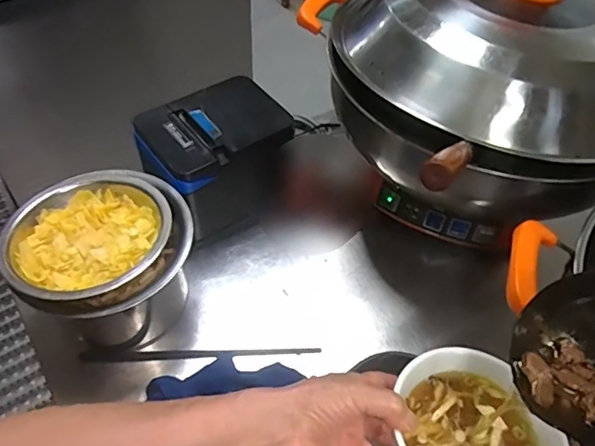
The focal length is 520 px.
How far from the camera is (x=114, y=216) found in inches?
23.68

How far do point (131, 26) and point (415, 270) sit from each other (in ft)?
3.353

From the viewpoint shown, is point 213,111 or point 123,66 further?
point 123,66

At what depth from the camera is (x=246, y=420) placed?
0.352 m

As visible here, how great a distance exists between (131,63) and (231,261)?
958mm

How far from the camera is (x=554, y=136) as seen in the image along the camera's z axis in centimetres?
55.6

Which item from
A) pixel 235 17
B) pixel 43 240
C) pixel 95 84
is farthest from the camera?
pixel 235 17

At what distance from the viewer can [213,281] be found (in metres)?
0.679

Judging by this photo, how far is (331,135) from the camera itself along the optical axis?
2.892 ft

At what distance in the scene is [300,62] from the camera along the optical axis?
5.957ft

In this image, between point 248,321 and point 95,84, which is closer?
point 248,321

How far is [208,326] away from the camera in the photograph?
0.638m

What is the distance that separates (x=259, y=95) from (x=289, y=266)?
8.95 inches

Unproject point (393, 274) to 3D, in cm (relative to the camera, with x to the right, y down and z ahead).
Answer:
(14.5, 7.8, 77.9)

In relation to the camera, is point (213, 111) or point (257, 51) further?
point (257, 51)

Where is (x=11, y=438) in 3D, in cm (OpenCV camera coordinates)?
(-17.7, 13.3, 32.1)

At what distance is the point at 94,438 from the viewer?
13.13 inches

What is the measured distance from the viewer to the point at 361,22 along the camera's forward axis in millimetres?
632

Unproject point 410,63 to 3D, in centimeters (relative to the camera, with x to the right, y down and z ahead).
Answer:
(13.1, -18.5, 60.1)

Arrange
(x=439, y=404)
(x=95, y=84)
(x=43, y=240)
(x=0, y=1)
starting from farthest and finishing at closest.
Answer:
(x=95, y=84)
(x=0, y=1)
(x=43, y=240)
(x=439, y=404)

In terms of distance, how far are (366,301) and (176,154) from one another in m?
0.305

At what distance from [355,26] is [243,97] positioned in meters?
0.164

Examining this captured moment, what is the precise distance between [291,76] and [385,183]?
3.993 ft
